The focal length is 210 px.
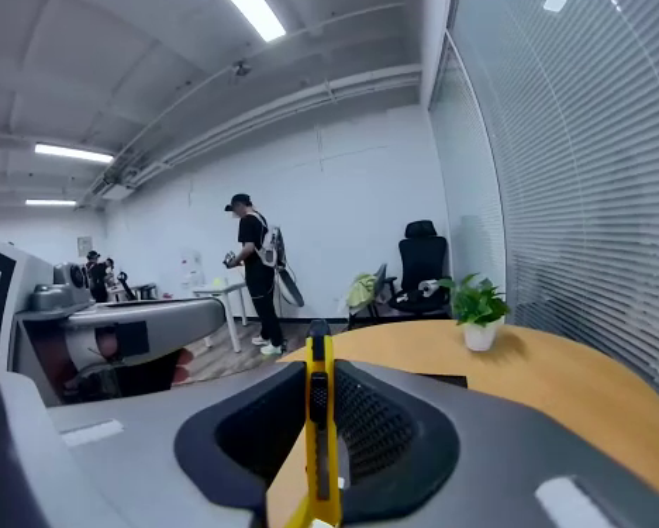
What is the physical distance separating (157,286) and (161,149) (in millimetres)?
2692

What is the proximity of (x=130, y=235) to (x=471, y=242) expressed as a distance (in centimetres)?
619.1

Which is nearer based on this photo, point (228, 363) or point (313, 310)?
point (228, 363)

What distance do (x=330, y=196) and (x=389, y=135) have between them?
1.026 meters

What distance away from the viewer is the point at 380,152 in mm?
2286

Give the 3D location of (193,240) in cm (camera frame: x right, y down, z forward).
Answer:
(-230.5, -38.7, 321.7)

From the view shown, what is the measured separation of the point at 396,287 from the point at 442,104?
1901mm

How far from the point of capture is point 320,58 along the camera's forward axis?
189.1 centimetres

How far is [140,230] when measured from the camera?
3.650 metres

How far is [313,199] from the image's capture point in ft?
8.541

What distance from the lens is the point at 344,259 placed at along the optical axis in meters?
2.596

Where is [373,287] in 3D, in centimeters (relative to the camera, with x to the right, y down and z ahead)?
(42.0, 22.9, 199.9)

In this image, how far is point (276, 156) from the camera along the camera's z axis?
8.754 ft

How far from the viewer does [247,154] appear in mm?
2781

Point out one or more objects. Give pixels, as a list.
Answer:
- slim yellow plastic utility knife (320, 454)

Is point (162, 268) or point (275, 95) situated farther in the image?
point (162, 268)

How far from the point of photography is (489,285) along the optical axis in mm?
553

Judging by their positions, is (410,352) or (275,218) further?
(275,218)
